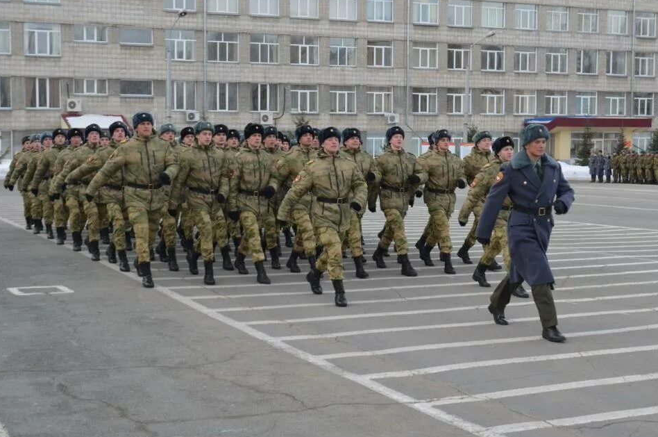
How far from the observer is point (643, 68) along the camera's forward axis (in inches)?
2609

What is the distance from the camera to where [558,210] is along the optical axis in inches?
356

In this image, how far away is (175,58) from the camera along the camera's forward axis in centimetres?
5312

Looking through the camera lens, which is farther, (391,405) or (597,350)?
(597,350)

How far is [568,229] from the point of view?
20.6 m

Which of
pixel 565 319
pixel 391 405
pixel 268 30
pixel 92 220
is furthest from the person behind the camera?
pixel 268 30

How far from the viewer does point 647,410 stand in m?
6.34

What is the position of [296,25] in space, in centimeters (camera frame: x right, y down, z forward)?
(-182, -1065, 5551)

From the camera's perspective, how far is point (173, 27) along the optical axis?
2069 inches

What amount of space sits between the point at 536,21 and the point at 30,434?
195 feet

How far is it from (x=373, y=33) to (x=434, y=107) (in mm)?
5952

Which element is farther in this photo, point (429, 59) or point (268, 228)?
point (429, 59)

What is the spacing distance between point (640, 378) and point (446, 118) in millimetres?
53632

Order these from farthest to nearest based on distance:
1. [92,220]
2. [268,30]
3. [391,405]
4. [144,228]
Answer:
1. [268,30]
2. [92,220]
3. [144,228]
4. [391,405]

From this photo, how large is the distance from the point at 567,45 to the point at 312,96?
57.4 feet

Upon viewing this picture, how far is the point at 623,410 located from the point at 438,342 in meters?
2.43

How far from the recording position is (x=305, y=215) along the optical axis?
40.7 ft

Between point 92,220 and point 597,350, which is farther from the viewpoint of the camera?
point 92,220

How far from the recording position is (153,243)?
13.6 m

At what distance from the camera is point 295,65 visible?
5591 cm

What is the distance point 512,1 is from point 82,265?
50.9 metres

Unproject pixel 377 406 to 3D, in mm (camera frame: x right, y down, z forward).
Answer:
(309, 1202, 6440)

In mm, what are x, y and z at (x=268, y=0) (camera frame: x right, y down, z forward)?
(-3275, -11888, 54866)
